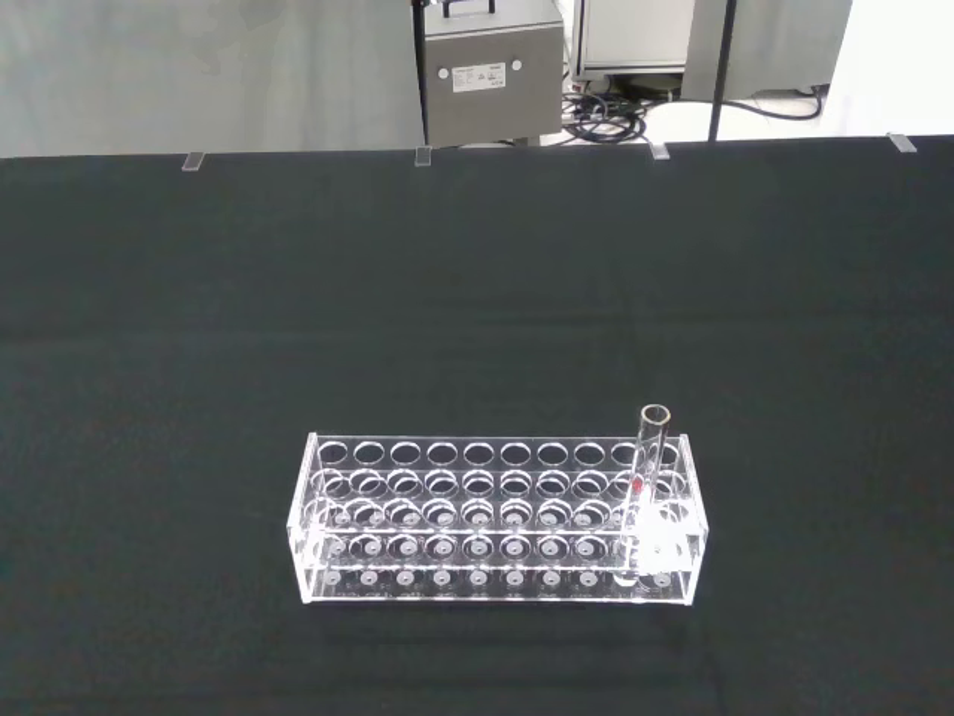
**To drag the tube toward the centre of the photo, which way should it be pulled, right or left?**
left

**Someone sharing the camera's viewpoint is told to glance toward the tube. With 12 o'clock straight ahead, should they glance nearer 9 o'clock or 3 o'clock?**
3 o'clock

